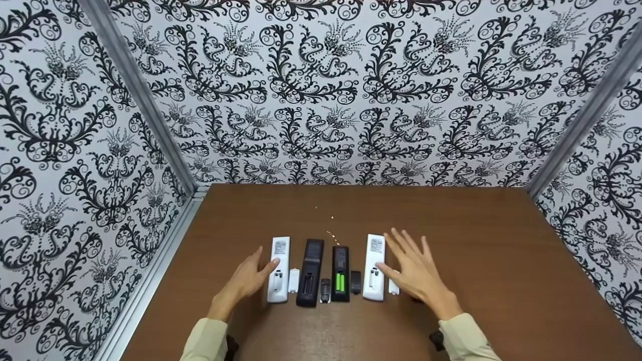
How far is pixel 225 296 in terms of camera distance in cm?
51.2

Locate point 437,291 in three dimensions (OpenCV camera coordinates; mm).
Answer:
(224, 214, 495)

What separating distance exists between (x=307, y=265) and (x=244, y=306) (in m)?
0.184

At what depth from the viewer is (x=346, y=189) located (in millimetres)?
917

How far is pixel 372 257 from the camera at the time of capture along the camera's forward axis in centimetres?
70.3

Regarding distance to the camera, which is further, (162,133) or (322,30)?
(162,133)

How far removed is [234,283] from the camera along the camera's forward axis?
1.757 feet

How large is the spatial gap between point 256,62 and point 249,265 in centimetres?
47.8

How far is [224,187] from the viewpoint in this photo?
3.146 feet

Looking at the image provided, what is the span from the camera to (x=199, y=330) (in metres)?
0.450

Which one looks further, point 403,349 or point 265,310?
point 265,310

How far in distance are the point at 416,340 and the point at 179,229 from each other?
74.4 centimetres

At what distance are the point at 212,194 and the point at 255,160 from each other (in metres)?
0.212

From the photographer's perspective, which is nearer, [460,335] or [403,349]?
[460,335]

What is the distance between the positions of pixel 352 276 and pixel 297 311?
161 mm

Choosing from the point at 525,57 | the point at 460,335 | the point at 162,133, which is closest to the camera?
the point at 460,335

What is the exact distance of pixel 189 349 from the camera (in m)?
0.429

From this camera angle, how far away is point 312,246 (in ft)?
2.419

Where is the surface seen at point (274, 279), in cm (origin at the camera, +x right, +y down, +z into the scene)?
(-11.4, 25.9, 66.7)

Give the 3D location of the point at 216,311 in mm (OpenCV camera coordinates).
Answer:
(-194, 251, 493)

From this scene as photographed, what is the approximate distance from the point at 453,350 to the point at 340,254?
1.089ft

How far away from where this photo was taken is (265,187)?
3.114 feet

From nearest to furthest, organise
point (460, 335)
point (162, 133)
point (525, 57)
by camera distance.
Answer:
point (460, 335) → point (525, 57) → point (162, 133)
